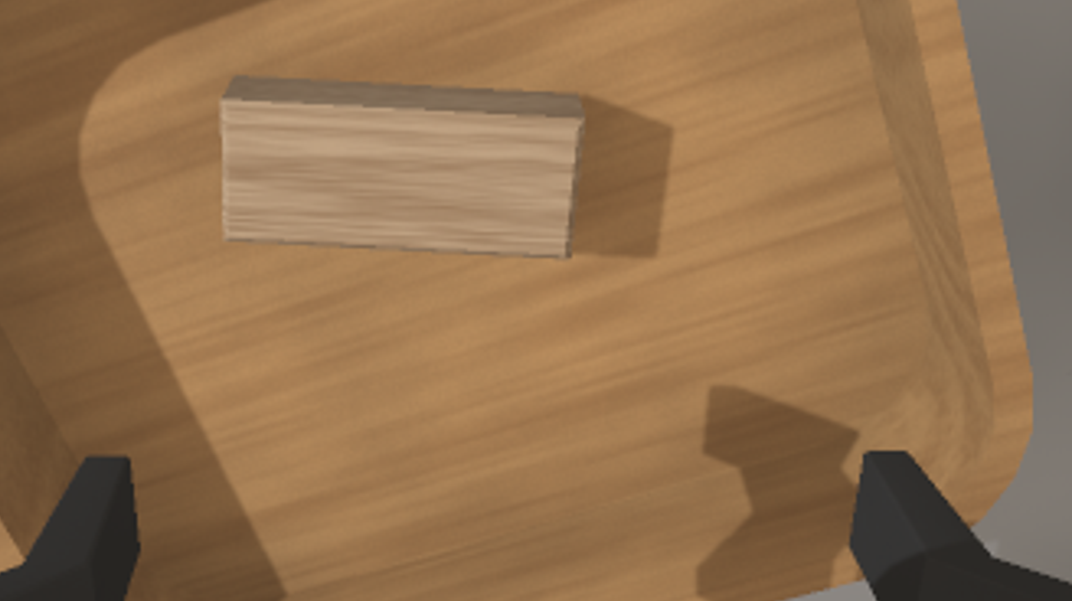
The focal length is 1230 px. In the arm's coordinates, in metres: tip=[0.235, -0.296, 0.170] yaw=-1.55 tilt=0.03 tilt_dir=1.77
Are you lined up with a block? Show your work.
Block: at (400, 168)
Where the gripper would land: (483, 238)
Offset right in the image ≈ -0.015 m
Offset up in the image ≈ 0.020 m
Image right, in the arm's axes = (cos(yaw), sin(yaw)) = (cos(-1.55), sin(-1.55)) = (0.021, -1.000)
Image up, in the arm's axes = (-sin(yaw), cos(yaw)) = (1.000, 0.021)
Move = offset right × image right + offset up × image up = -0.015 × (0.021, -1.000) + 0.020 × (1.000, 0.021) = (0.020, 0.015) m
New position = tip + move = (0.235, -0.296) + (0.020, 0.015) = (0.255, -0.281) m
Distance to move = √(0.020² + 0.015²) = 0.025 m
Lined up (within 0.02 m)? 0.025 ≥ 0.02, so no
